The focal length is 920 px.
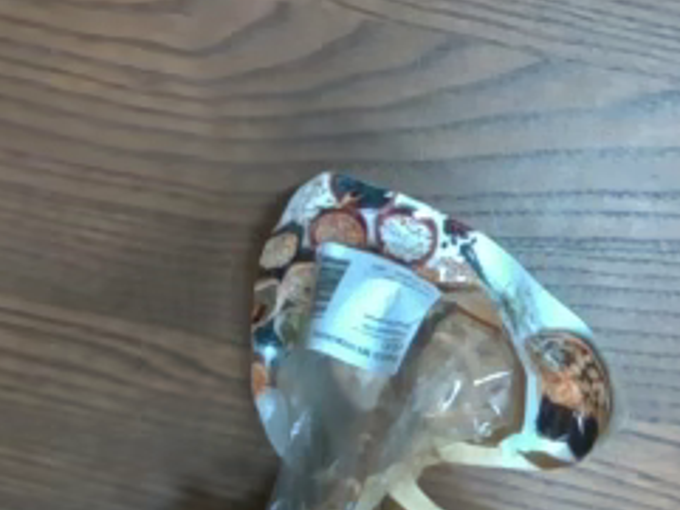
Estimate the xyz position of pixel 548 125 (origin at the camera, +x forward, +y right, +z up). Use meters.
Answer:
(0.324, 0.075, 0.046)

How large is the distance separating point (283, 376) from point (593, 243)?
12.0cm

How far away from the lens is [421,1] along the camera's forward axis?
327mm

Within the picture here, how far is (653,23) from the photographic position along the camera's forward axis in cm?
32.1

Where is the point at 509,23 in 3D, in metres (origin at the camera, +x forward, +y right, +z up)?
(0.325, 0.060, 0.081)

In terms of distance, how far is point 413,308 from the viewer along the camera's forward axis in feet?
0.948

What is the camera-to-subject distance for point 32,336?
339mm

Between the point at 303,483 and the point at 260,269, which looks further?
the point at 260,269

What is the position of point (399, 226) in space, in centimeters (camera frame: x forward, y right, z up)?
(30.2, 2.0, 0.9)

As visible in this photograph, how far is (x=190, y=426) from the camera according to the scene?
33.5 cm

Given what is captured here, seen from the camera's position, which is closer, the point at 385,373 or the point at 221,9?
the point at 385,373

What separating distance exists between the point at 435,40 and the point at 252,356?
0.130 m

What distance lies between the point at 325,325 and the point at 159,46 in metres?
0.120

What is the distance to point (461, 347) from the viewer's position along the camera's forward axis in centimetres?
28.4

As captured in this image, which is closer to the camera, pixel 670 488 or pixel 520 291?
pixel 520 291

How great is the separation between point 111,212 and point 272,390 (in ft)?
0.293

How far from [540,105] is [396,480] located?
5.54 inches

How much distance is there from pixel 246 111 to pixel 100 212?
0.209ft

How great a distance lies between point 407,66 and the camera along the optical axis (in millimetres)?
327

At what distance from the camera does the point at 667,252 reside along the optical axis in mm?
322

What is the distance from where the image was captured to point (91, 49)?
33.5cm
